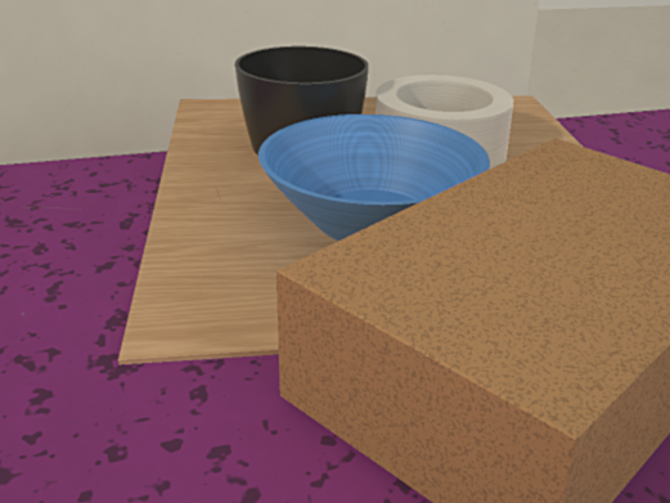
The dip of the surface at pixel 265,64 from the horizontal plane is 85 degrees.
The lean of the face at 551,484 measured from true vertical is 0 degrees.
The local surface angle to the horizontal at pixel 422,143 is 55 degrees.
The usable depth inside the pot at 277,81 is 6.1cm.
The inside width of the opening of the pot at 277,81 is 9.6cm.
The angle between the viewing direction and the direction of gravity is 60 degrees.
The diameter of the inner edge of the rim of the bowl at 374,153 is 13.9cm.
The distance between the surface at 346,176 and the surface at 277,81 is 8.4cm.
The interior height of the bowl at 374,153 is 4.3cm.
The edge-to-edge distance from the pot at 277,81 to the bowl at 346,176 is 1.5cm.
